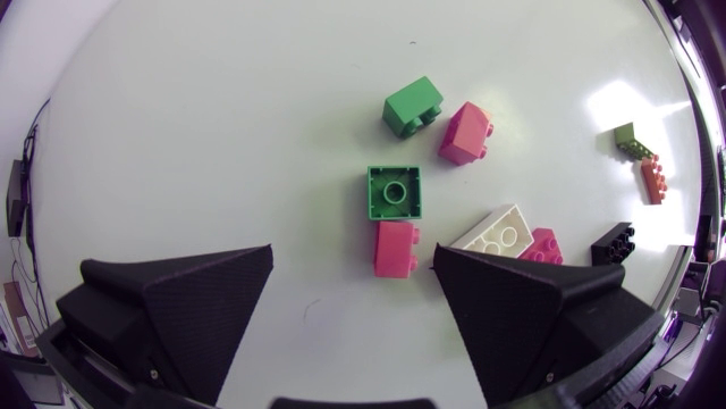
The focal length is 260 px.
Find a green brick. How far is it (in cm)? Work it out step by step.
Location: (394, 181)
Edge pixels: (368, 193), (420, 193)
Apparent span = 420 - 368 = 52 px
Actual span ≈ 3.1 cm
Distance = focal length × actual span / apparent span = 260 × 3.1 / 52 = 15.5 cm
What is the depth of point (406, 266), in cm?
13.5
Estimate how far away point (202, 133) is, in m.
0.181
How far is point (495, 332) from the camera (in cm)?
6.0
